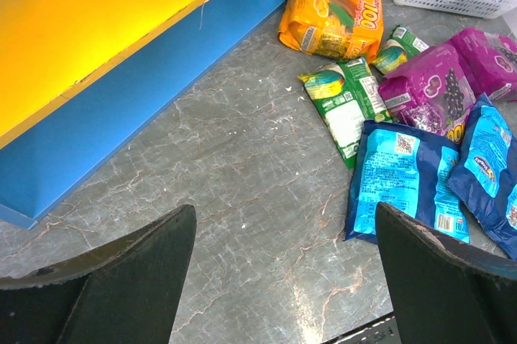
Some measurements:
> If the photo were rotated 360 degrees, which side would the smaller green packet near [341, 85] end up on, left or right?
(A) left (B) right
B
> Would the yellow board near [53, 42] appear on the left or right if this photo were shown mirrored?
(A) left (B) right
B
